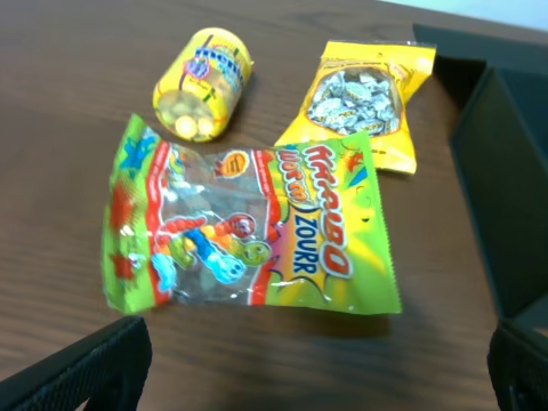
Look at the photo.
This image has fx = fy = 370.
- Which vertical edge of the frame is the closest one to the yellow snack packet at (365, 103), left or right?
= right
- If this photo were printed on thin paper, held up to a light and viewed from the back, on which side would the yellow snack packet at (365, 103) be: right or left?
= left
